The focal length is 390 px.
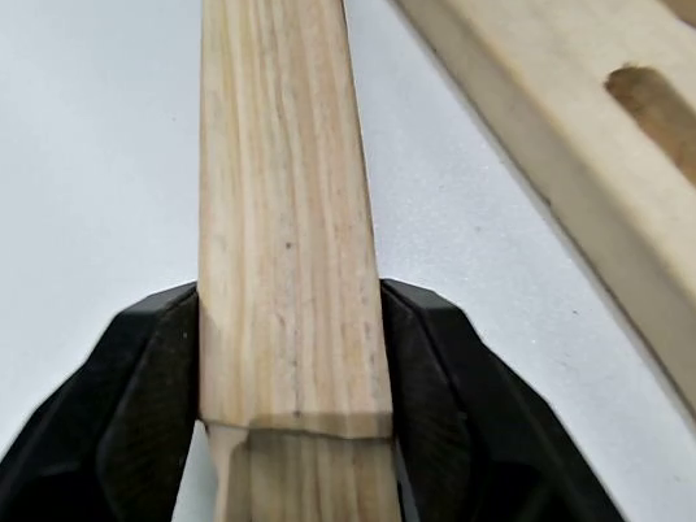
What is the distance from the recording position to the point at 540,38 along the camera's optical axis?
11.8 cm

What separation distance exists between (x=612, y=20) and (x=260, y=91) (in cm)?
10.1

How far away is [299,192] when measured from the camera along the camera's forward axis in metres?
0.09

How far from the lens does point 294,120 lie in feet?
0.34

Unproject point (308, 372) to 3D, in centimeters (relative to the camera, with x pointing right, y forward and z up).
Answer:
(-0.8, 7.6, -2.2)

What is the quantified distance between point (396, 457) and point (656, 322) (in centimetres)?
6.9

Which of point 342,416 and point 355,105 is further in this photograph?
point 355,105

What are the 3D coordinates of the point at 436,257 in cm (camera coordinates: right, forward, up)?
(2.5, 11.2, 0.1)

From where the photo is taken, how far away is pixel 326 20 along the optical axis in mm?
116

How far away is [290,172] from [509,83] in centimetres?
6.7

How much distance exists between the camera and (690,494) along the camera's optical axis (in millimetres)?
88

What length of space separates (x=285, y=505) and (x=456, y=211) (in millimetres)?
87

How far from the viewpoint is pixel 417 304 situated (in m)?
0.07

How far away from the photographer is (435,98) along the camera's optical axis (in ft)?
0.44

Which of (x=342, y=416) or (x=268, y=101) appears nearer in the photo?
(x=342, y=416)

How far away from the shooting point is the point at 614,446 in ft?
0.30

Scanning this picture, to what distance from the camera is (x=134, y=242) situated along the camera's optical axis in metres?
0.11

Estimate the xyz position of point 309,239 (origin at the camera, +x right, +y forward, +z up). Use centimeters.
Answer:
(-0.9, 8.9, 0.5)

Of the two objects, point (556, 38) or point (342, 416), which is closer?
point (342, 416)

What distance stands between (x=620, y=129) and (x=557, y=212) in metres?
0.02
